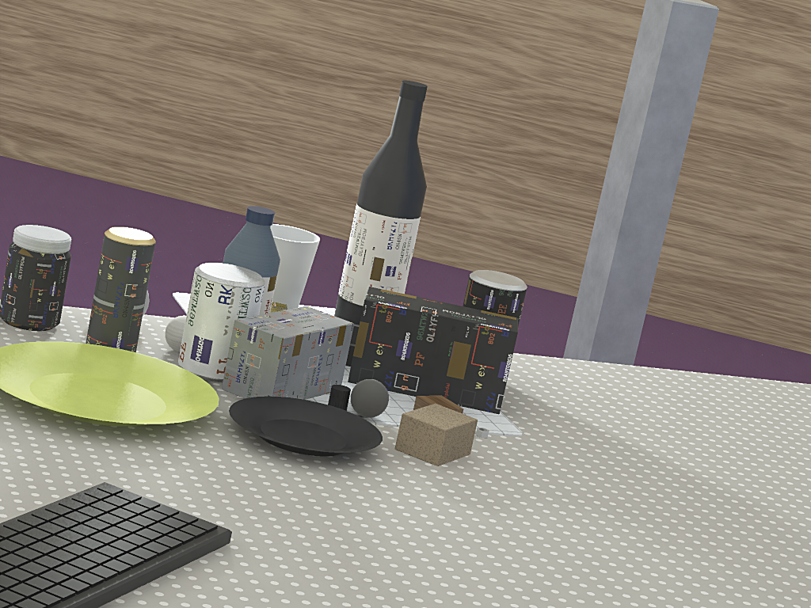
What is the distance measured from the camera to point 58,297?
2.224m

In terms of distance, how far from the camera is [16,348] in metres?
2.092

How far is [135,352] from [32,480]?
0.362m

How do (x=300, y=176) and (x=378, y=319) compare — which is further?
(x=300, y=176)

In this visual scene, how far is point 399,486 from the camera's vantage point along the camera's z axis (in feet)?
6.514

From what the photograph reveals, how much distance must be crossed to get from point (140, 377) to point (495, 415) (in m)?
0.395

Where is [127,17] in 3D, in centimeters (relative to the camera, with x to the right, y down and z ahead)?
(-76.3, -78.9, 575.9)

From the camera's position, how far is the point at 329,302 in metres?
5.094

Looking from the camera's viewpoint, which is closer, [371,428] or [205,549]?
[205,549]

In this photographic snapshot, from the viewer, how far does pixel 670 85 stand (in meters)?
3.827

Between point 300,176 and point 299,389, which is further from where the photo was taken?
point 300,176

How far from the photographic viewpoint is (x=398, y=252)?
2.423 metres

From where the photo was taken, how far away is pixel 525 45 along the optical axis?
556.3 cm

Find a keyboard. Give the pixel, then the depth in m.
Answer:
[97, 548], 1.653 m

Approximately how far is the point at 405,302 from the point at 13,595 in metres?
0.818

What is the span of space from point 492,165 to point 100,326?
139.83 inches

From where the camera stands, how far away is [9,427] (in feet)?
6.317

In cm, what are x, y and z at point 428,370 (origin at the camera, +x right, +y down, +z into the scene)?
(2.5, 7.2, 226.0)
